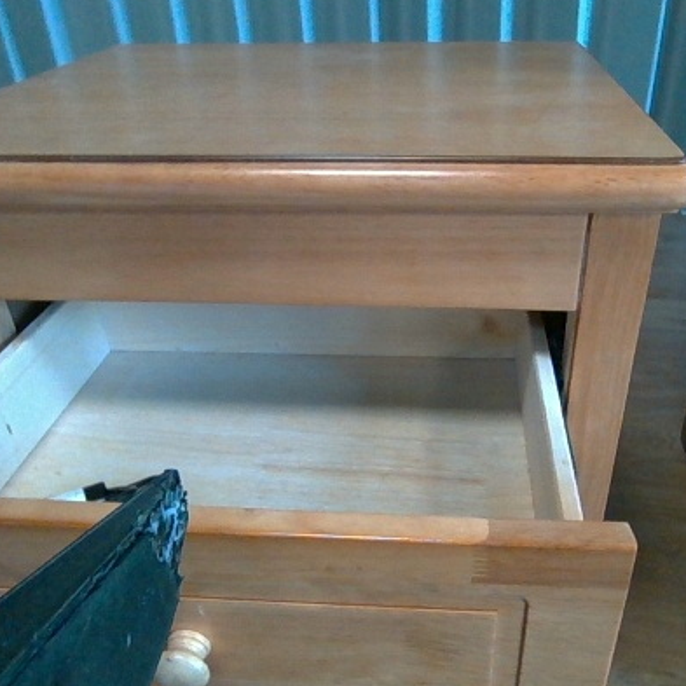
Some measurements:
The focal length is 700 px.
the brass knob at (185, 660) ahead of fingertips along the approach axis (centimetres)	10.2
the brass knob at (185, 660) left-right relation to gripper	left
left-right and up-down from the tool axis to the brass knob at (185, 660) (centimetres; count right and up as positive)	[-9.7, -19.0]
